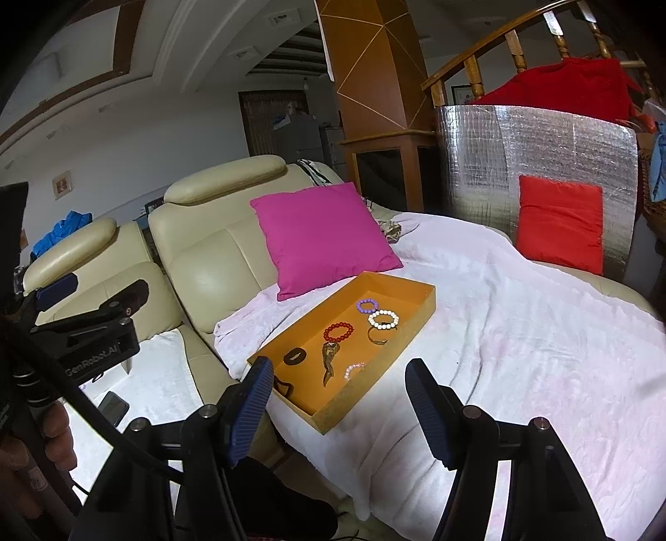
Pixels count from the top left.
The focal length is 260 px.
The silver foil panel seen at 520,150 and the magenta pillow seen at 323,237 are 95.2cm apart.
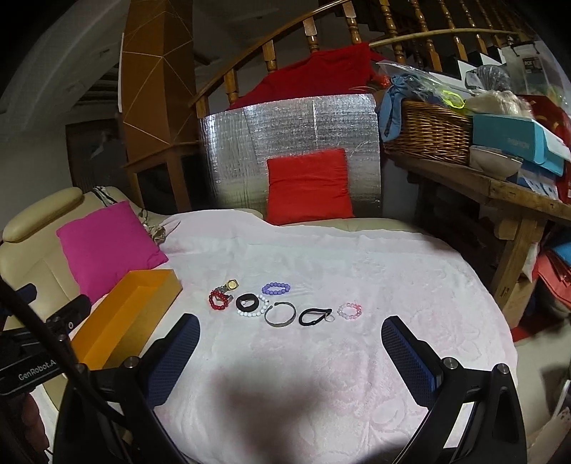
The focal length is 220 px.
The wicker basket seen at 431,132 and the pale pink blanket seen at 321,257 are 58.4cm apart.
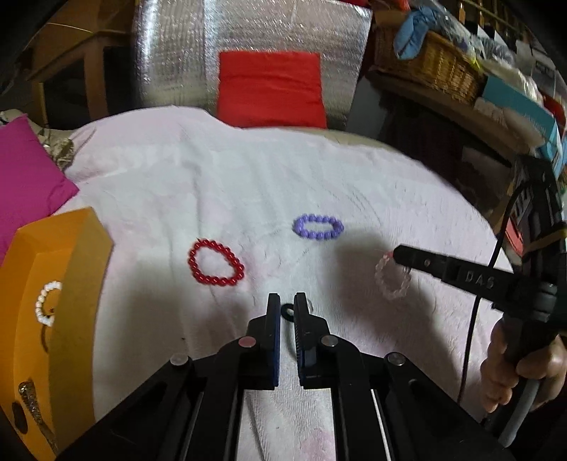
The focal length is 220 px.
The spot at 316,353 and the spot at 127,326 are 18.6cm apart.
